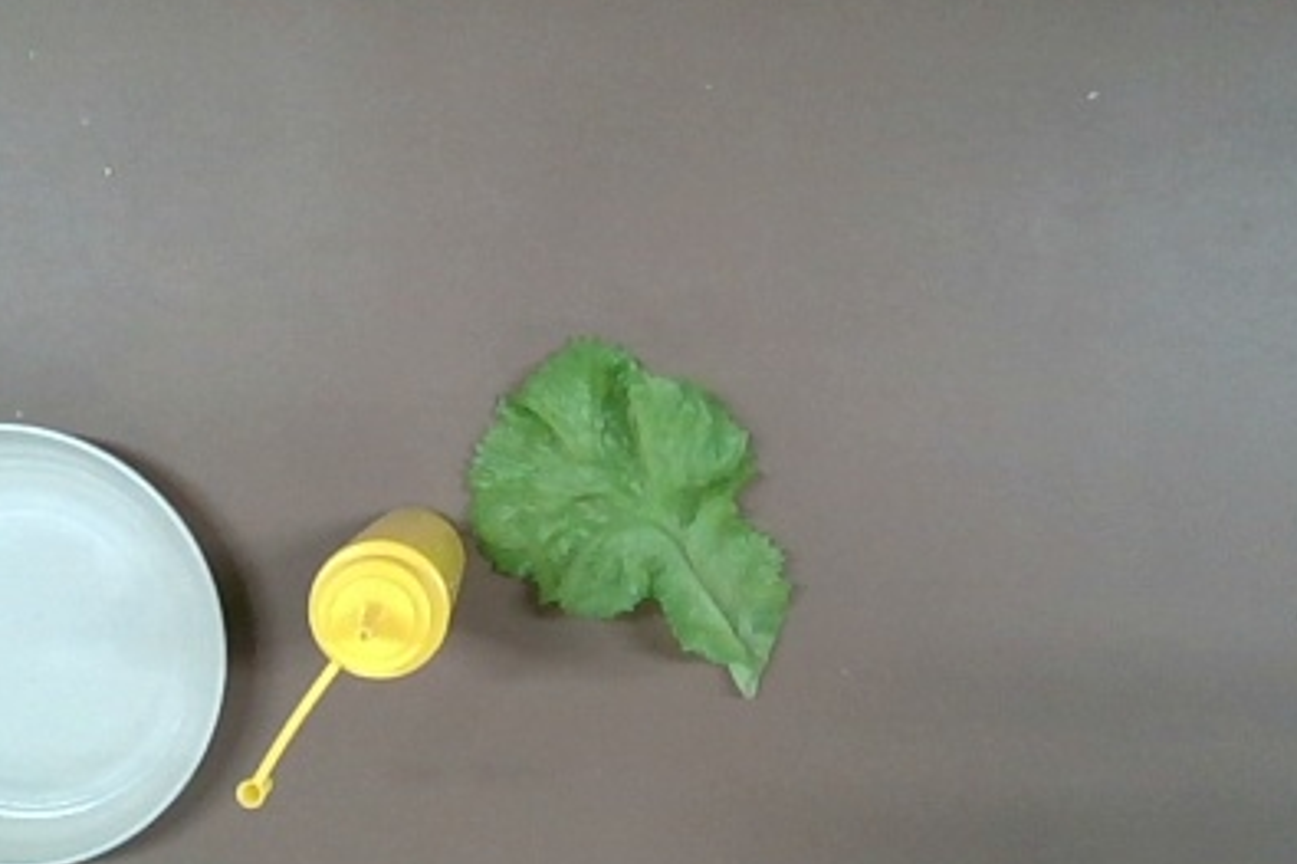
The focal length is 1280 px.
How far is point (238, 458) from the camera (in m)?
0.569
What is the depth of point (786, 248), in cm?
55.7
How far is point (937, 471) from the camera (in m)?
0.564
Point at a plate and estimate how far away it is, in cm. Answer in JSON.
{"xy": [4, 642], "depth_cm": 57.1}
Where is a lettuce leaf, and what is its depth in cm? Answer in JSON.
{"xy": [609, 471], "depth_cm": 55.4}
